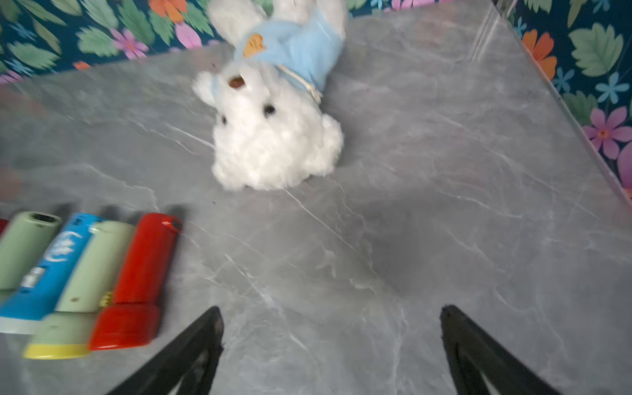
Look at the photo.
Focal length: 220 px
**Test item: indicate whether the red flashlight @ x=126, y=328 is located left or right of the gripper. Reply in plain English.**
To bring the tool in line with the red flashlight @ x=126, y=328, nudge it left.

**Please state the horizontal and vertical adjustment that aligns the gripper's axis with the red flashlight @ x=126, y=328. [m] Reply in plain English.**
To line the gripper up with the red flashlight @ x=126, y=328 in its own frame, it should move 0.182 m to the left and 0.103 m down.

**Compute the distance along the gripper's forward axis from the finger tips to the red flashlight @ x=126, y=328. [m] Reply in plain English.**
Moving straight along its axis, the tool tip reaches the level of the red flashlight @ x=126, y=328 after 0.063 m.

